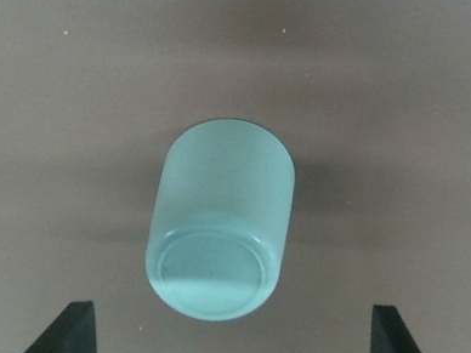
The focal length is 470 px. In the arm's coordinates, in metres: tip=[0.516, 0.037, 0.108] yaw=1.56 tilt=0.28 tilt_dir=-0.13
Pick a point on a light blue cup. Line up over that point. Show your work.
Light blue cup: at (219, 231)
Going straight down, the gripper lands at: (243, 263)
Offset right in the image ≈ -0.009 m
Offset up in the image ≈ 0.015 m
Image right, in the arm's axes = (cos(yaw), sin(yaw)) = (cos(1.56), sin(1.56)) = (0.011, 1.000)
Image up, in the arm's axes = (-sin(yaw), cos(yaw)) = (-1.000, 0.011)
Move = offset right × image right + offset up × image up = -0.009 × (0.011, 1.000) + 0.015 × (-1.000, 0.011) = (-0.015, -0.009) m
New position = tip + move = (0.516, 0.037) + (-0.015, -0.009) = (0.501, 0.028) m
Distance to move = √((-0.015)² + (-0.009)²) = 0.017 m
Lined up already (within 0.02 m)? 0.017 < 0.02, so yes
